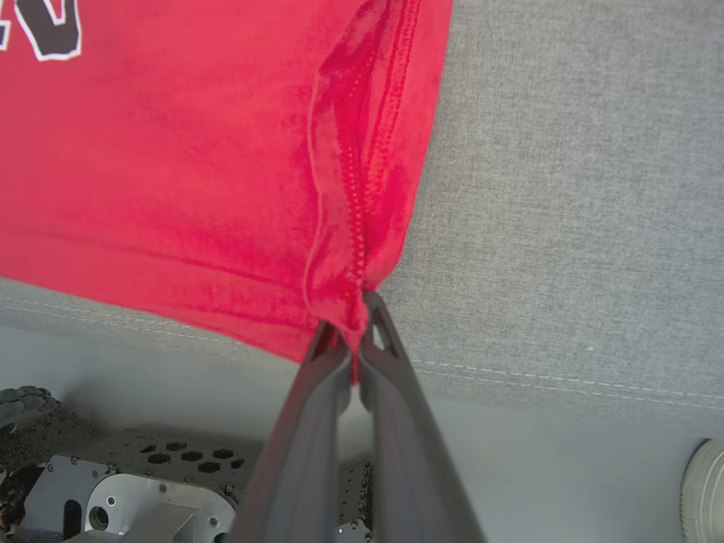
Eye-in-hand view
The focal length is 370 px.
the depth at point <593, 24> (cm)? Reply in plain English.
The range from the camera to point <593, 24> is 15 cm.
the depth at point <678, 85> (cm)? Reply in plain English.
The range from the camera to point <678, 85> is 15 cm.
the depth at point <259, 182> (cm)? Reply in plain English.
The range from the camera to point <259, 182> is 15 cm.
the depth at point <69, 35> (cm)? Reply in plain English.
The range from the camera to point <69, 35> is 14 cm.
the depth at point <277, 219> (cm)? Reply in plain English.
The range from the camera to point <277, 219> is 15 cm.
the depth at point <538, 203> (cm)? Reply in plain English.
The range from the camera to point <538, 203> is 16 cm.
